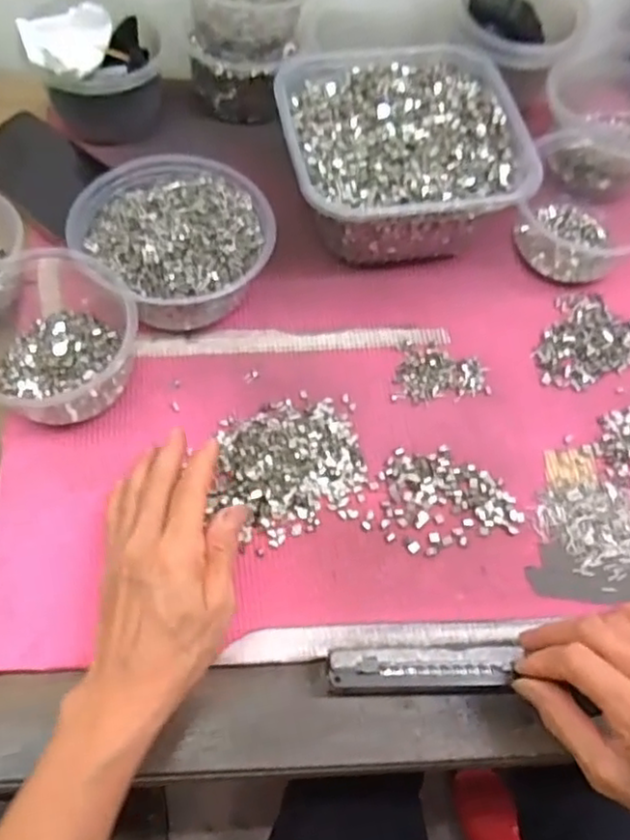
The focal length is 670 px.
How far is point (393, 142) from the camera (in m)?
0.486
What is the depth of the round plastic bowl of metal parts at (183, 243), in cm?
48.6
